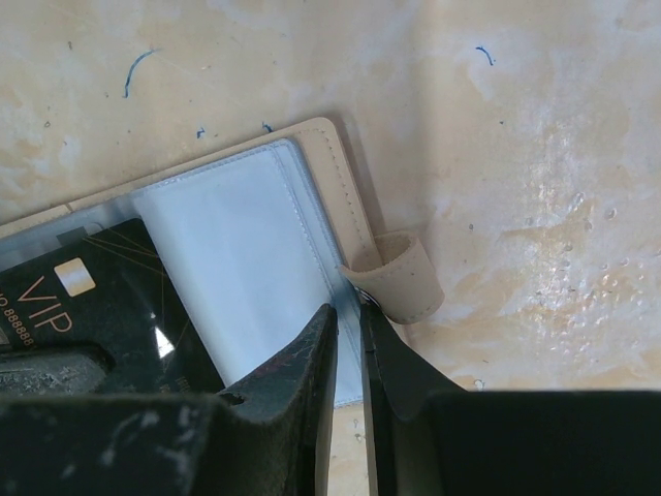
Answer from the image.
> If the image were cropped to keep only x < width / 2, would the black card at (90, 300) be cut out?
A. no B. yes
A
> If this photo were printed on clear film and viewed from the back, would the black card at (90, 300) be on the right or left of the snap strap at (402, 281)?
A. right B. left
A
